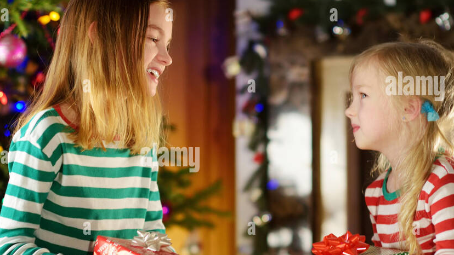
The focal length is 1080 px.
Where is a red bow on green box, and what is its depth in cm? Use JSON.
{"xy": [339, 247], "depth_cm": 209.6}
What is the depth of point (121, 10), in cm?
218.7
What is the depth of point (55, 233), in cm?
208.8
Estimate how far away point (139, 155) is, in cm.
221.2
